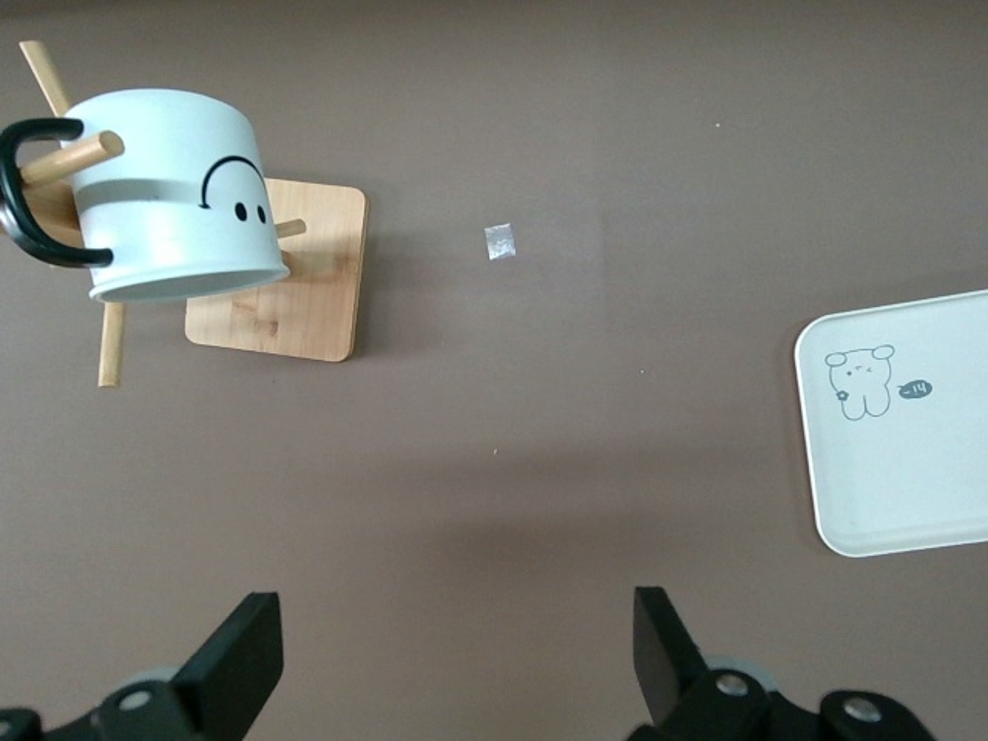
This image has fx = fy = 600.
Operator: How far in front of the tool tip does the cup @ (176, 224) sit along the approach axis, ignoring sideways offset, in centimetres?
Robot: 12.1 centimetres ahead.
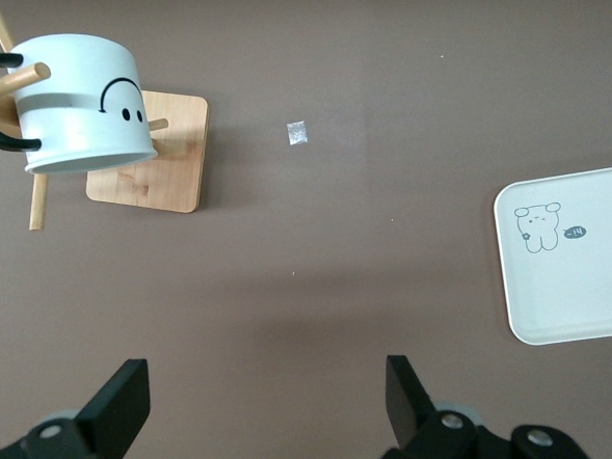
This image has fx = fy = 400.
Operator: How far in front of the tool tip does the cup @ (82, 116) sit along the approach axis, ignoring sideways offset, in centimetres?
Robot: 12.5 centimetres ahead.
